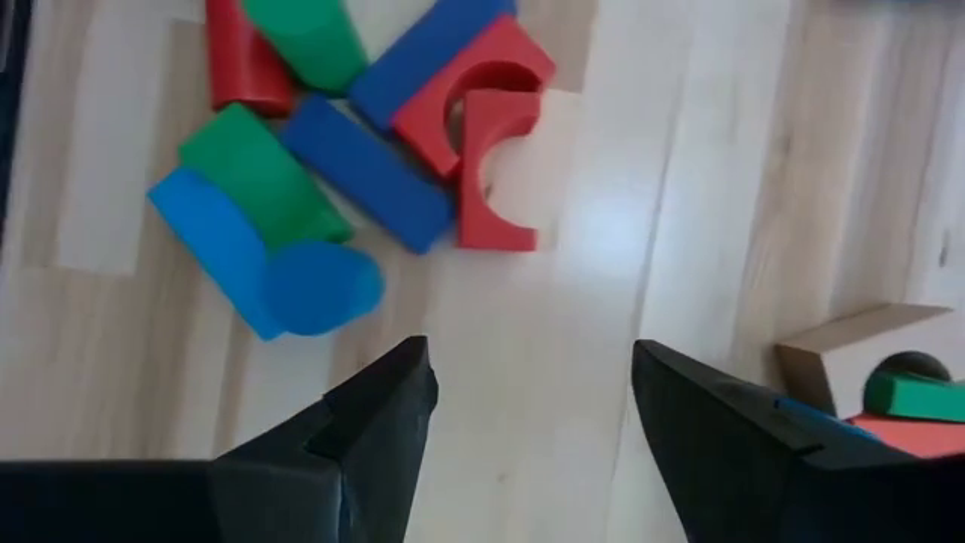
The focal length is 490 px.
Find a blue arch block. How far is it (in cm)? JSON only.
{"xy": [199, 211], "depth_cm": 19.3}
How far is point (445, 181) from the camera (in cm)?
19.6
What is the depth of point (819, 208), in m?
0.223
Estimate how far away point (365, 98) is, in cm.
19.5
